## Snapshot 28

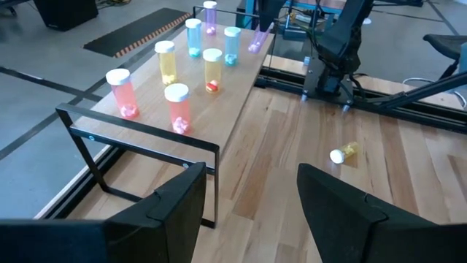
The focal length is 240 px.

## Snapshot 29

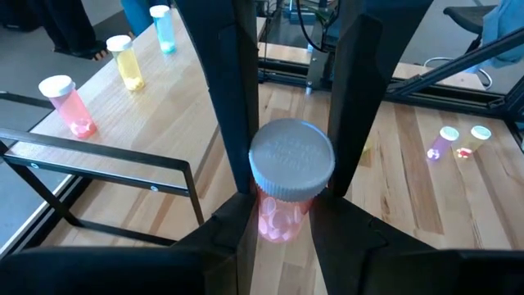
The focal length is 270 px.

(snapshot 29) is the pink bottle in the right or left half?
Left
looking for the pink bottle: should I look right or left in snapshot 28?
Left
